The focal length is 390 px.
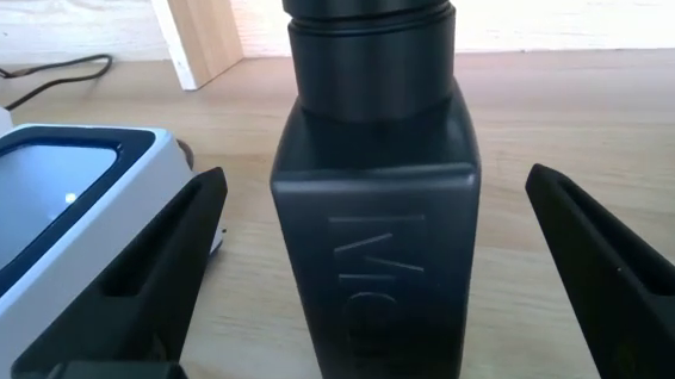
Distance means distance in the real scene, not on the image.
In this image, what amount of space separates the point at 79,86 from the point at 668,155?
1.833 feet

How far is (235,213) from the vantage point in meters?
0.221

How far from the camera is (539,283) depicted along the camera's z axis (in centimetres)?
15.1

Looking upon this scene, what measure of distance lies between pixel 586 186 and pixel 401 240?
0.174 m

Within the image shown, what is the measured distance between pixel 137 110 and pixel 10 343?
30.8cm

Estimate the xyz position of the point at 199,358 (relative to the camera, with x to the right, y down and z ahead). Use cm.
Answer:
(-5.1, 6.3, 14.7)

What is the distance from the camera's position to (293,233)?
6.9 cm

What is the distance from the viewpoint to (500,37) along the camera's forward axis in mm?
362

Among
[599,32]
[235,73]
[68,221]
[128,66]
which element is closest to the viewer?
[68,221]

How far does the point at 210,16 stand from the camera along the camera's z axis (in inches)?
16.35

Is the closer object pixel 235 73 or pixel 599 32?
pixel 599 32

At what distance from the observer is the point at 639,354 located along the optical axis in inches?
2.76

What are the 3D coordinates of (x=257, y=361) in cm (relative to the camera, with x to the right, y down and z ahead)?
(-2.9, 6.2, 14.1)

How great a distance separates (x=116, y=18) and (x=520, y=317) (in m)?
0.558

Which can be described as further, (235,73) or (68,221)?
(235,73)

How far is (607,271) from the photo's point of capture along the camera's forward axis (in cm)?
8.0

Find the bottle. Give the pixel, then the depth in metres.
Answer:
[376,278], 0.071 metres

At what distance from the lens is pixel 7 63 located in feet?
1.941
